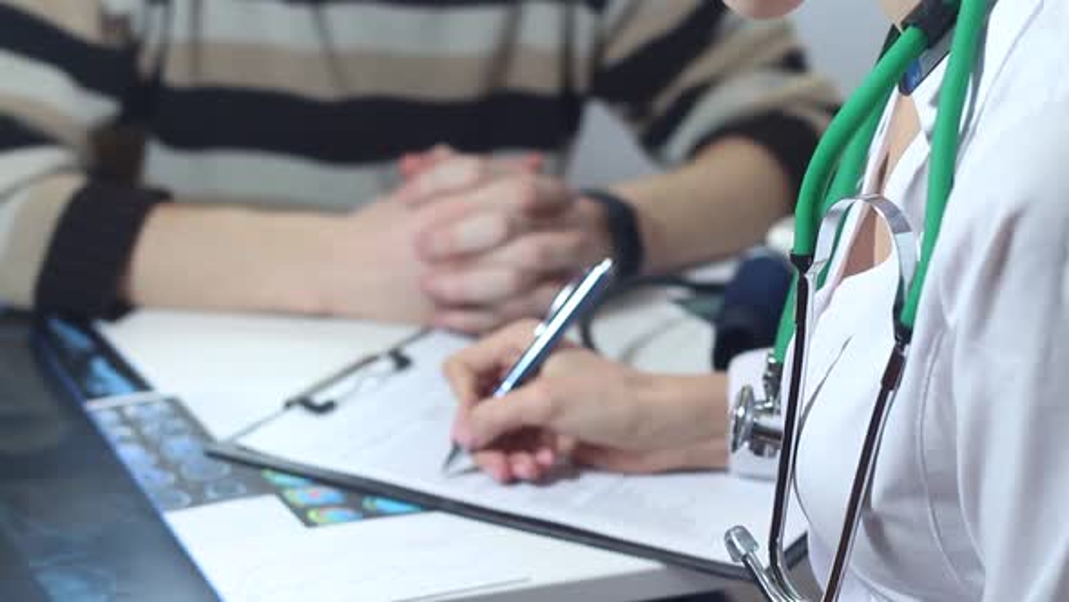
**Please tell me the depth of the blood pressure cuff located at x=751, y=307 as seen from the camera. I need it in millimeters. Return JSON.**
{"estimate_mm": 1106}

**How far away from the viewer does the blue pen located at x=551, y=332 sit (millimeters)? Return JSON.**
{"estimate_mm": 990}

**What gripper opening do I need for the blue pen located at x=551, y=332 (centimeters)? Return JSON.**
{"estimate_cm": 1.2}

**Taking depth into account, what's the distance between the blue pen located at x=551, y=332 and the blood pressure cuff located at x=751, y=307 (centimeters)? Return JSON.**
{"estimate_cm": 16.1}

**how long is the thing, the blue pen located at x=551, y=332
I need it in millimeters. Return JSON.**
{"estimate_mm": 133}

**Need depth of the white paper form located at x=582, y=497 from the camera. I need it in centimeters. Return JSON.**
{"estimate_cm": 95.7}

